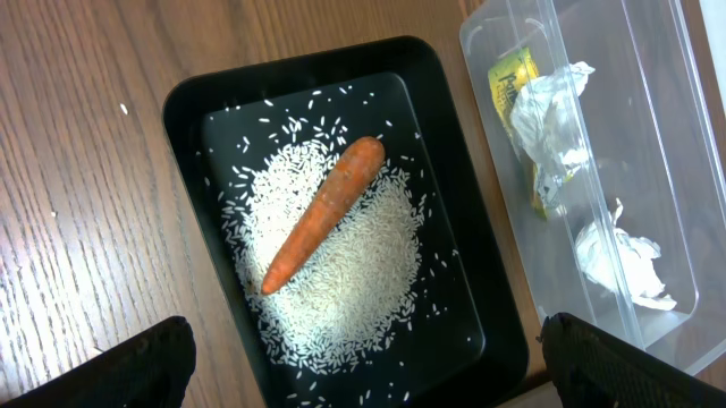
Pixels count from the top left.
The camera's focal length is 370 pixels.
real length of the carrot? Tell me briefly. close to 0.129 m
Depth-wise, the carrot or the black tray: which comes first? Tell me briefly. The carrot is closest.
How wide is the carrot from the gripper's point of view? Tell me briefly. It measures about 0.022 m.
